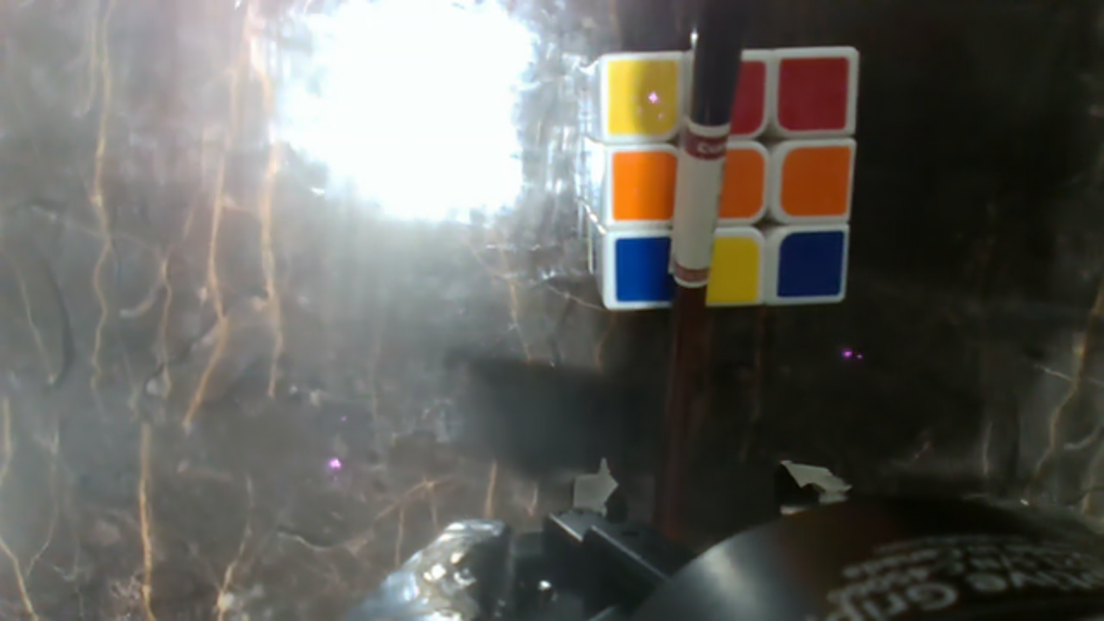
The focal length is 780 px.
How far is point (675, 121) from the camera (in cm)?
16.4
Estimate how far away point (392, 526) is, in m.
0.250
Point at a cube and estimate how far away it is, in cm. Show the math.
Pixel: (806, 249)
Edges: (768, 264), (846, 264)
Apparent size = 846 − 768 = 78 px
Real size ≈ 1.7 cm
Distance from the camera = focal length × real size ÷ apparent size = 780 × 1.7 ÷ 78 = 17.0 cm
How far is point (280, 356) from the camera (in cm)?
23.4
